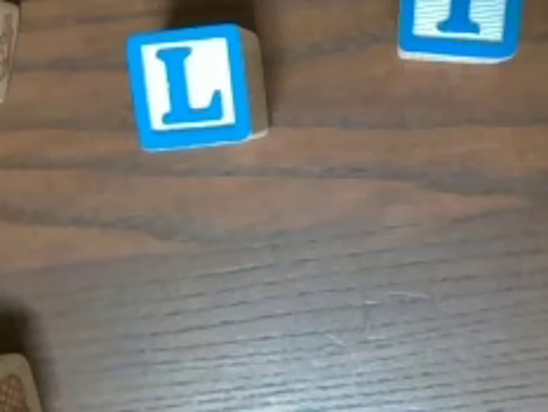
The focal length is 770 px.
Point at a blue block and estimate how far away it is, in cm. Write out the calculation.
Location: (191, 64)
Edge pixels: (190, 28), (204, 147)
Span in the image = sqrt((204 - 190)^2 + (147 - 28)^2) = 120 px
Real span: about 3.1 cm
Depth = focal length * real span / span in the image = 770 * 3.1 / 120 = 19.9 cm
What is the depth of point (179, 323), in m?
0.243
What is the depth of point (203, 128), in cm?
20.0
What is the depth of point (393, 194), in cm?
23.2
